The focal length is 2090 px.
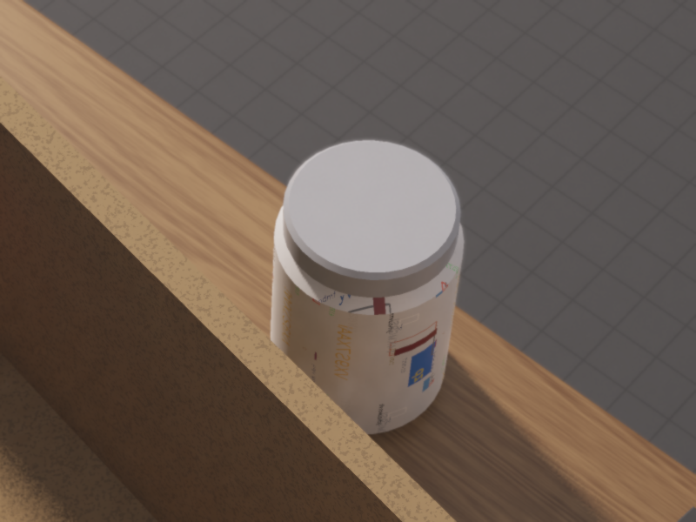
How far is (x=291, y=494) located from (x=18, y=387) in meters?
0.200

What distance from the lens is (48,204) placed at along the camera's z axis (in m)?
0.729

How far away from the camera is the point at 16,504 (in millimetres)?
824

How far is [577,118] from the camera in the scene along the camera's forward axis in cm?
182.2

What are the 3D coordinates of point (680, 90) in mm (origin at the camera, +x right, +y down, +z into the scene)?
(294, -151, 1848)

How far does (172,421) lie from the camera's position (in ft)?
2.453

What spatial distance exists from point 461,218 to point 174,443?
3.307 ft

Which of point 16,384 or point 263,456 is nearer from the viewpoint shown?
point 263,456

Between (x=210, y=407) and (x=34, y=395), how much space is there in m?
0.164

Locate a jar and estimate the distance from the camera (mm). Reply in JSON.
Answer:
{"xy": [368, 278], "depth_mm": 768}

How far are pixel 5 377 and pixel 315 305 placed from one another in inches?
5.93

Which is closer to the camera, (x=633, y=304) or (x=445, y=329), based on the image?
(x=445, y=329)

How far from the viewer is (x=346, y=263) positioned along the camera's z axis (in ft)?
2.524

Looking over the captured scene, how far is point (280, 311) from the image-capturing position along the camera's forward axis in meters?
0.815

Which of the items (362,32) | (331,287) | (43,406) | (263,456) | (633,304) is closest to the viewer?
(263,456)

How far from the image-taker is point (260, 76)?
1.833 metres

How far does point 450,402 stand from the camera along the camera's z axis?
86.6 cm

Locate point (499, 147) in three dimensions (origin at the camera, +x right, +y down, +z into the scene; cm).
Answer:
(13.0, -9.8, 179.8)
